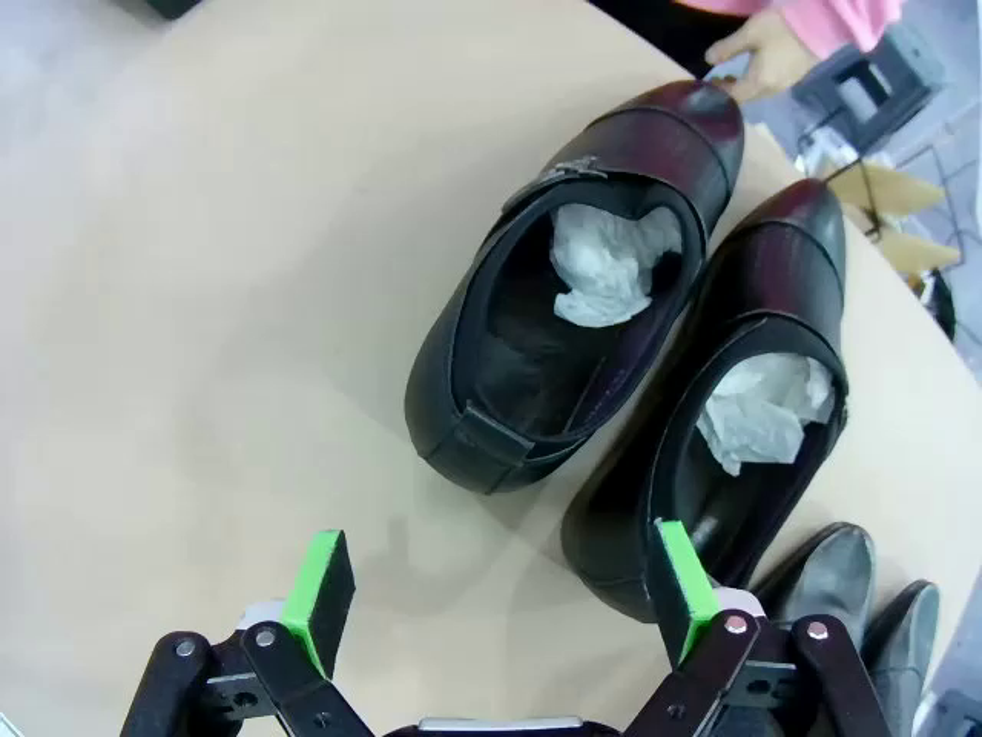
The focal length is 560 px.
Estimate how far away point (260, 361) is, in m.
0.251
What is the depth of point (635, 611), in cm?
21.1
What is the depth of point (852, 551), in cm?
25.6
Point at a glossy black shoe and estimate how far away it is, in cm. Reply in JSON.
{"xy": [513, 384], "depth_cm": 23.2}
